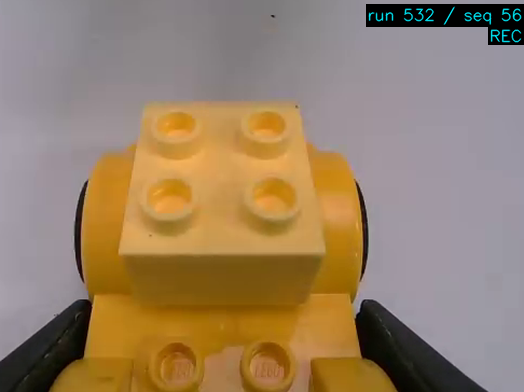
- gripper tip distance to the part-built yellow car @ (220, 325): 17 millimetres
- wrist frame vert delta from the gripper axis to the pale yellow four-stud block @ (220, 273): up by 28 millimetres
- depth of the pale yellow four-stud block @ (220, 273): 69 millimetres
